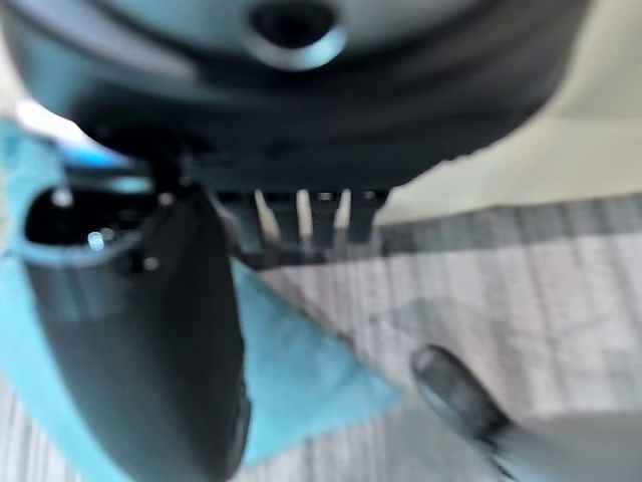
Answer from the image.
**Given pixel (291, 220) and pixel (165, 450), return the one farther from the camera.**
pixel (291, 220)

**Given pixel (573, 90) and pixel (489, 26), return the one farther from the camera.**
pixel (573, 90)

**Given pixel (380, 59) and pixel (557, 140), return the one farther from the camera.**
pixel (557, 140)

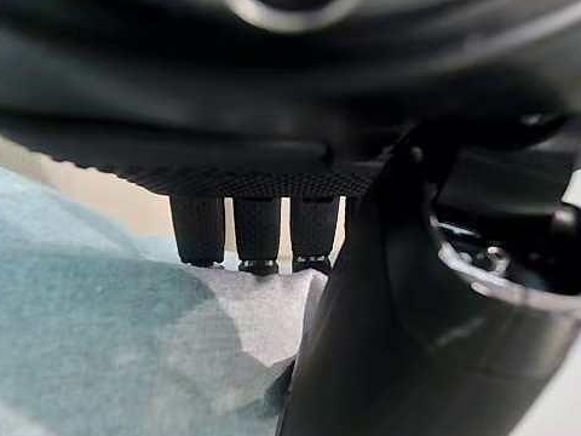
**Given pixel (113, 130) and pixel (328, 212), return the one farther from the camera.**
pixel (328, 212)

**Given pixel (309, 422) and pixel (275, 89), return the one farther from the camera.**
pixel (309, 422)

**Given pixel (62, 338) and pixel (449, 361), return the one farther from the camera.**
pixel (62, 338)

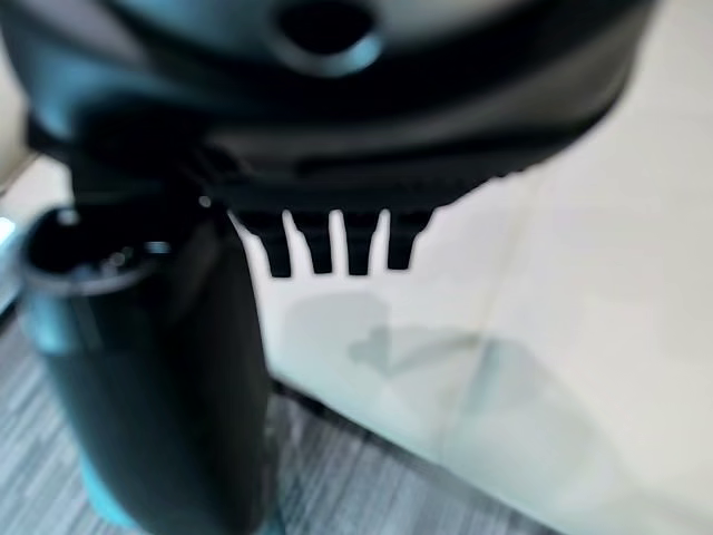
**Given pixel (652, 503) and pixel (31, 205), return the one farther from the camera.**
pixel (31, 205)

**Given pixel (124, 361) and pixel (601, 127), return the one farther from the camera.**
pixel (601, 127)

**Given pixel (539, 169) and pixel (236, 145), return the one farther from the camera.**
pixel (539, 169)

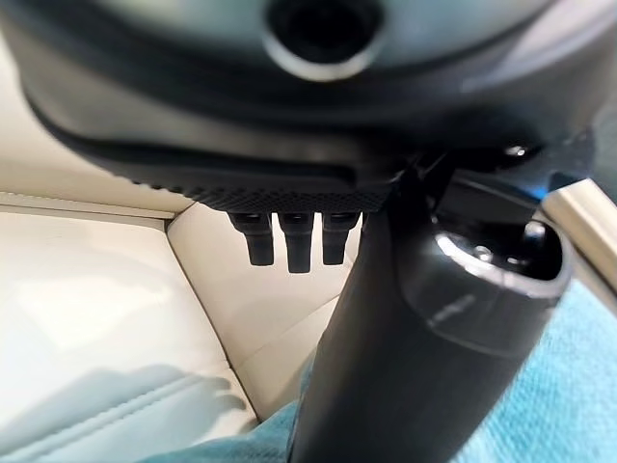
**Given pixel (345, 397) and pixel (586, 117), return the one farther from the camera.**
pixel (345, 397)

